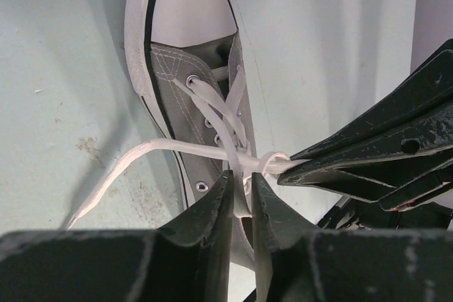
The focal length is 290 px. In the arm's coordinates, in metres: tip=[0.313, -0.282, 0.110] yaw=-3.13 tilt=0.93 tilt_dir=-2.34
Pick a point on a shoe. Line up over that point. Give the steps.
Shoe: at (181, 40)
Spot straight below the gripper: (175, 150)
Gap right in the image ≈ 0.006 m
Gap up in the image ≈ 0.071 m
Image right, in the arm's axes = (cos(yaw), sin(yaw)) = (cos(-3.13), sin(-3.13)) = (-1.000, -0.012)
Image up, in the arm's axes = (-sin(yaw), cos(yaw)) = (0.012, -1.000)
Move = gap right × image right + gap up × image up = 0.006 × (-1.000, -0.012) + 0.071 × (0.012, -1.000) = (-0.005, -0.071) m
New position = tip + move = (0.313, -0.282) + (-0.005, -0.071) = (0.308, -0.353) m
Length of the move = √((-0.005)² + (-0.071)²) = 0.071 m
Already lined up (within 0.02 m)? 0.071 ≥ 0.02, so no
